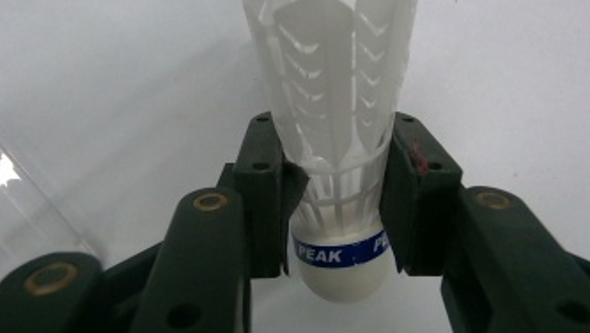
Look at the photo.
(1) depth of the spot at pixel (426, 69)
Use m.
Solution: It's roughly 0.135 m from the lens.
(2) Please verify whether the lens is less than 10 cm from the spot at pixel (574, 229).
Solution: No.
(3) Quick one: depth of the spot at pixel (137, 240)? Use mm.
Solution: The spot at pixel (137, 240) sits about 126 mm away.
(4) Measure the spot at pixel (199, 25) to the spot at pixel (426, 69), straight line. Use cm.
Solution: 8.0 cm or so.
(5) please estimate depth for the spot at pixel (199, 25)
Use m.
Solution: It's 0.131 m away.
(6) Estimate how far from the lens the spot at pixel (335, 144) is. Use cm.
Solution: Looks like 8.2 cm.
